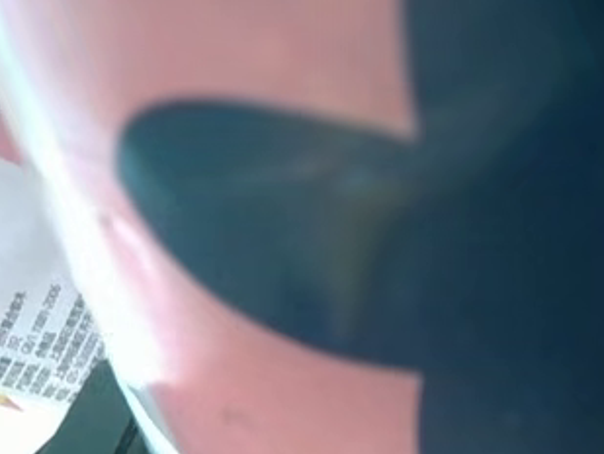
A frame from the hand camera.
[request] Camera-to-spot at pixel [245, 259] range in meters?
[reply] 0.047 m.
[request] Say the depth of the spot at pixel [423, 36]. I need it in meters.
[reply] 0.038 m.
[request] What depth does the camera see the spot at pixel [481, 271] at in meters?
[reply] 0.042 m.
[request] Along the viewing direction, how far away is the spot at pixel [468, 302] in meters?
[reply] 0.043 m.
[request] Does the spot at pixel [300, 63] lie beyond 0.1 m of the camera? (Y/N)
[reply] N.
